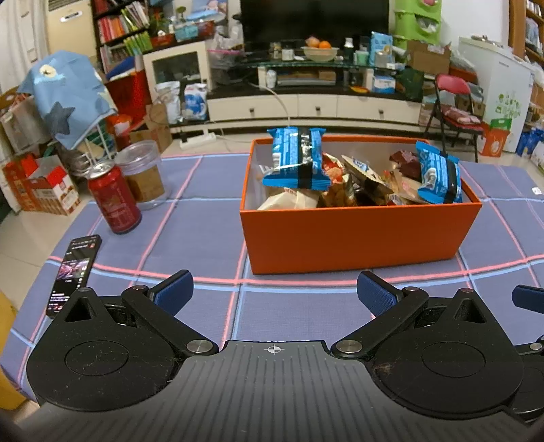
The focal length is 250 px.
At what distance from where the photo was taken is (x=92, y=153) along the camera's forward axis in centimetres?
104.7

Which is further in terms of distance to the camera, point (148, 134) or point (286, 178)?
point (148, 134)

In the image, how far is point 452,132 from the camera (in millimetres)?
1403

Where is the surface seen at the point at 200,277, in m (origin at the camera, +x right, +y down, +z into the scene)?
(-0.099, 0.082, 0.309)

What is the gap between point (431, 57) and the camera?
1.22 m

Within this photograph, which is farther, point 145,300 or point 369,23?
point 369,23

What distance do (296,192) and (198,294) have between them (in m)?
0.17

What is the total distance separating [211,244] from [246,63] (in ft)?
4.77

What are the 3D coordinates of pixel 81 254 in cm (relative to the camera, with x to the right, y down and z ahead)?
(-32.8, 6.9, 32.8)

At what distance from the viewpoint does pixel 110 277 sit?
0.30m

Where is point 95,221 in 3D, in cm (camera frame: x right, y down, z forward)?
(-36.0, 1.7, 40.6)

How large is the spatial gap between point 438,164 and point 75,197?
5.313 feet

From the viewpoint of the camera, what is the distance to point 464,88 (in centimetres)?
111.6

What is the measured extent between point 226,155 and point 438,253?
460mm

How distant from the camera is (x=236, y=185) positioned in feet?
1.51

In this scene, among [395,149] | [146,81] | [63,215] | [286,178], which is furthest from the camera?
[146,81]

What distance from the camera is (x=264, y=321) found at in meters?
0.26

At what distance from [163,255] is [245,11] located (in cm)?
173.3

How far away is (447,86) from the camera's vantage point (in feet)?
3.70

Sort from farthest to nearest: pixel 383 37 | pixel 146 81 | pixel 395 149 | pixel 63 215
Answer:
pixel 146 81 → pixel 383 37 → pixel 63 215 → pixel 395 149

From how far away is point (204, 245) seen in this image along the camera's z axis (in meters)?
0.35

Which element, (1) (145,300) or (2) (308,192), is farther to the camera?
(2) (308,192)

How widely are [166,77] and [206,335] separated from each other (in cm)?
190.7
